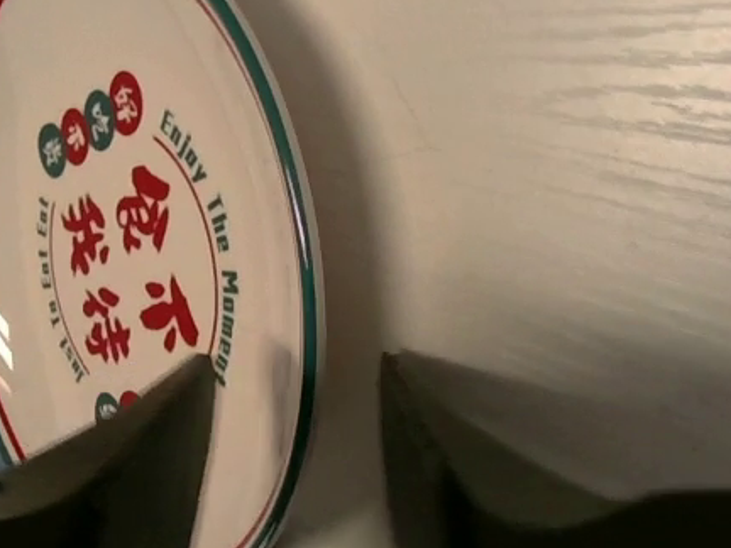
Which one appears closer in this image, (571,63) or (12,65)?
(571,63)

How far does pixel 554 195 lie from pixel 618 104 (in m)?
0.02

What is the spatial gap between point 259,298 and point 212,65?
6.1 centimetres

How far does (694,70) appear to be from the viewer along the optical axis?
10.4cm

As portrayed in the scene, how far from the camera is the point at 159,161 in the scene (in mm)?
188

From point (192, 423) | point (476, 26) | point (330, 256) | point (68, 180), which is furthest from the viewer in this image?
point (68, 180)

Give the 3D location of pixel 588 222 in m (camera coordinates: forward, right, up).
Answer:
(0.117, 0.038, 0.009)

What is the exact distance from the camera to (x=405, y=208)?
0.14 metres

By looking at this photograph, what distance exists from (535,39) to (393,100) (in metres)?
0.03

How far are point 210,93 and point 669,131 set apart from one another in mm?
111

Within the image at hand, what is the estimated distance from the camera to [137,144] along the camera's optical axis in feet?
0.64

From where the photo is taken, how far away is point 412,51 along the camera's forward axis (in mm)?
134

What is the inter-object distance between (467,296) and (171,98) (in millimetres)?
102

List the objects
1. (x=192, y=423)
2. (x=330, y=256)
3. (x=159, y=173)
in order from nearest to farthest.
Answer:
(x=192, y=423)
(x=330, y=256)
(x=159, y=173)

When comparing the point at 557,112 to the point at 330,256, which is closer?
the point at 557,112

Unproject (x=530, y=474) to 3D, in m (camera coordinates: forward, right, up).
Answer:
(0.082, 0.020, -0.025)

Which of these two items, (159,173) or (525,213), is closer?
(525,213)

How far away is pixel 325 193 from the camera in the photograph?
0.500 feet

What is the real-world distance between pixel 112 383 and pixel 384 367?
5.12 inches

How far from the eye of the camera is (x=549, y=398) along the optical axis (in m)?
0.12

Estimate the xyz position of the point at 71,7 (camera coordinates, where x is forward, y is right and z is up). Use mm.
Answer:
(198, -89, 81)

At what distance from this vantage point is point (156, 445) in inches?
3.45

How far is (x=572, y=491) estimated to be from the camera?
75 millimetres
